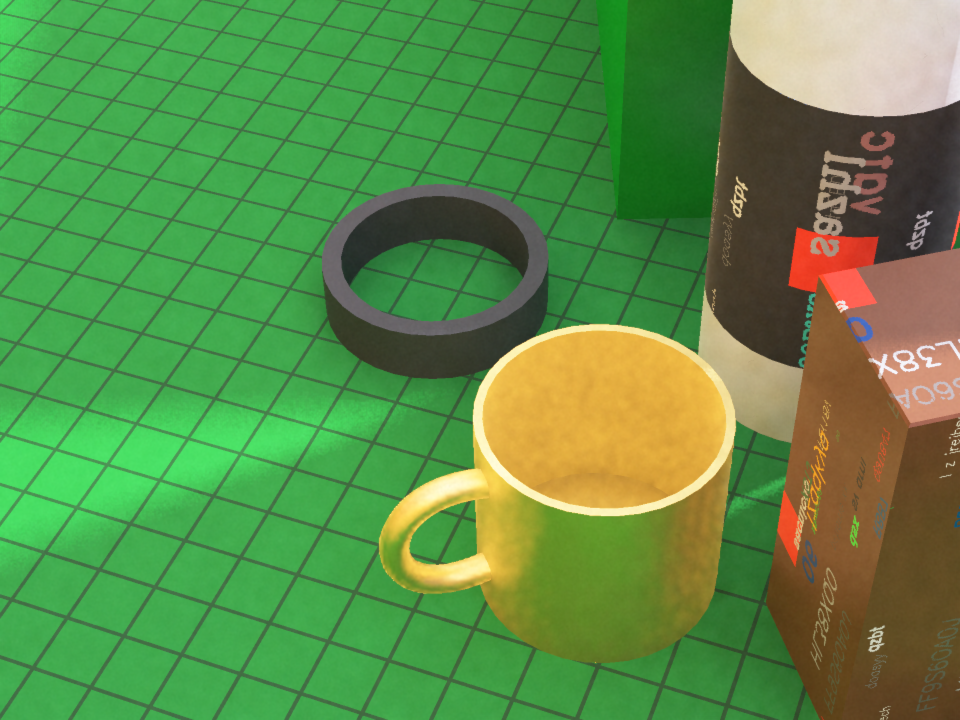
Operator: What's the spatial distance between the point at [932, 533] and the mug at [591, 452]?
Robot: 17.1 cm
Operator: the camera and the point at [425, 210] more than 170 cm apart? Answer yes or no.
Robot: no
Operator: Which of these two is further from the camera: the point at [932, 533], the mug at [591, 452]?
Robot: the mug at [591, 452]
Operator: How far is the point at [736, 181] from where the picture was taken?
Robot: 60.0 cm
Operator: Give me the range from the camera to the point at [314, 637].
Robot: 60.0 cm
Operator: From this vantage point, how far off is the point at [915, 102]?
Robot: 54.6 cm
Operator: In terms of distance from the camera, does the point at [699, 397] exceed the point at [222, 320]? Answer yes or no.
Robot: no
